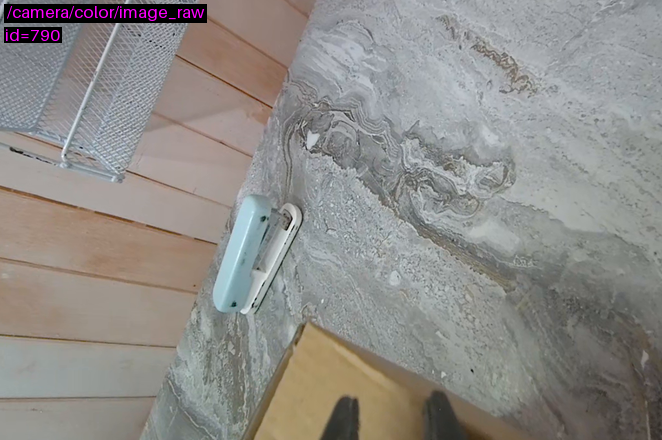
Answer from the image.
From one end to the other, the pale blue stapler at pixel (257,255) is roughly 10.1 cm.
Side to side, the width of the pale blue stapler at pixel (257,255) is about 5.2 cm.
